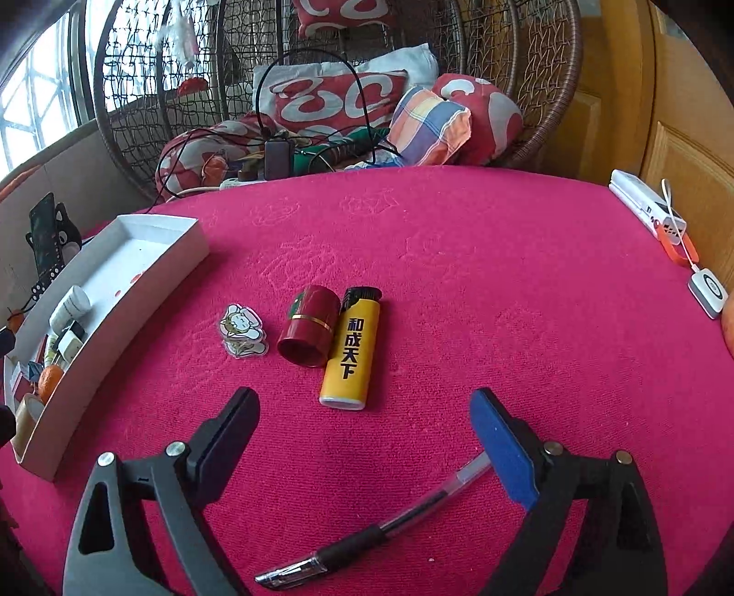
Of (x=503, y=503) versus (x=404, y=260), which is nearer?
(x=503, y=503)

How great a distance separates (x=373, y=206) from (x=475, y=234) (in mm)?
109

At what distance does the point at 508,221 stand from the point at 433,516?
254mm

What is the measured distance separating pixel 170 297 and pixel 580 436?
32.7 centimetres

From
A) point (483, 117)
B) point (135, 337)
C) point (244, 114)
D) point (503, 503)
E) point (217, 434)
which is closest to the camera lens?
point (217, 434)

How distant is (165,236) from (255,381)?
24.8 centimetres

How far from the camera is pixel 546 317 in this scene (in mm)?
163

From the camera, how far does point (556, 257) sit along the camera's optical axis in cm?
20.2

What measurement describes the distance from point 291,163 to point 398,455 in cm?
41.7

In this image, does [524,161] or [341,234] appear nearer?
[341,234]

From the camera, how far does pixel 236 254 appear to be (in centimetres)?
25.0

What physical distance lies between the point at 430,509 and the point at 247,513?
0.289 feet

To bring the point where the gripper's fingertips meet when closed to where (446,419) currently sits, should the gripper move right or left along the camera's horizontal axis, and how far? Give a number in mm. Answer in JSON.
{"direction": "right", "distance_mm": 40}

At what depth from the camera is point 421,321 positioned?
0.570 ft

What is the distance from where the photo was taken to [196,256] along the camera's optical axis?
239 mm

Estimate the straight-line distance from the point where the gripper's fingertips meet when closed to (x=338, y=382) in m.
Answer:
0.016

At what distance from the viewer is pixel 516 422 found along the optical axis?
0.256 feet

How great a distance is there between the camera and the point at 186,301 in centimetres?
21.2

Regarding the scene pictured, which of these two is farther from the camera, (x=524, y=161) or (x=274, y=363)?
(x=524, y=161)

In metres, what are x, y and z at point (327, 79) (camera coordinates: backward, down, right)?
(-0.599, -0.652, -0.103)

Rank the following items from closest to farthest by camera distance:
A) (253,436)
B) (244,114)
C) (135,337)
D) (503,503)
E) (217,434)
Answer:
(217,434) < (503,503) < (253,436) < (135,337) < (244,114)

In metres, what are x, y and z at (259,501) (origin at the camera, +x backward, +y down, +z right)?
(-0.108, 0.094, -0.051)

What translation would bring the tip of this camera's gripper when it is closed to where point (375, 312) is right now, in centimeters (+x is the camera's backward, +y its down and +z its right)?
(-4.0, -3.5, 0.5)

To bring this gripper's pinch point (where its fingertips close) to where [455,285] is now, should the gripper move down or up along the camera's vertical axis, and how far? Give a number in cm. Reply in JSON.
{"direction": "up", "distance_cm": 5.3}

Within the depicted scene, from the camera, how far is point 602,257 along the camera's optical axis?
0.197 metres

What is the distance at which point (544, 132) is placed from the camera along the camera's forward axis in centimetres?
29.7

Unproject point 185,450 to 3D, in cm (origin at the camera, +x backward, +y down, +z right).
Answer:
(-6.3, 4.2, -5.3)
